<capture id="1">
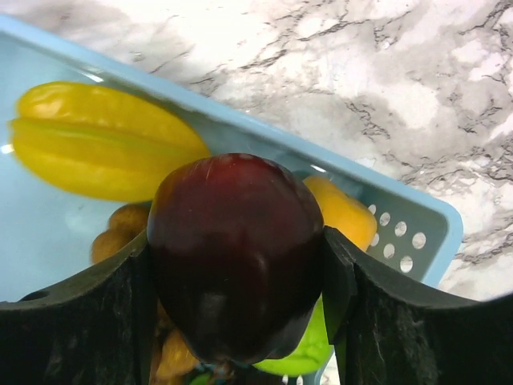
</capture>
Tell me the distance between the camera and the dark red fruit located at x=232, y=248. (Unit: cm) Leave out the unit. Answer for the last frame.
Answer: 10.3
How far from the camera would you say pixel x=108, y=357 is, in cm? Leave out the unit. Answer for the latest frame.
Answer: 7.7
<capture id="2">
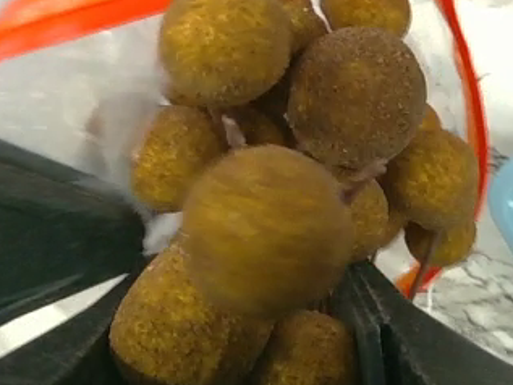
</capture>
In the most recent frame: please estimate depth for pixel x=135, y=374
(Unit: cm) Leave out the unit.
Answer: 8.9
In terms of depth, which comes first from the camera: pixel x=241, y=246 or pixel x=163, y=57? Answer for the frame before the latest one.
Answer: pixel x=241, y=246
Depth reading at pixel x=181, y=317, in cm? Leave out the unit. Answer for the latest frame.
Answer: 9.0
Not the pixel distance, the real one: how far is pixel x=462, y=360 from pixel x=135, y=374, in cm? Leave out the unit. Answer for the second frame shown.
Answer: 4.4
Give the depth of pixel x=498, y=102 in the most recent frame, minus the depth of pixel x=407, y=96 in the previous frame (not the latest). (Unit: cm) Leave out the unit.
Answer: 10.8
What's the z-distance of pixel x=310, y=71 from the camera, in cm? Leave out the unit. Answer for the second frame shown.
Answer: 10.8
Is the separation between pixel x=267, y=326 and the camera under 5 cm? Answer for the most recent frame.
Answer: no
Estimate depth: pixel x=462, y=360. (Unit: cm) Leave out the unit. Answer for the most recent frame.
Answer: 8.3
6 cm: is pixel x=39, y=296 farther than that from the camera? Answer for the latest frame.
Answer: yes
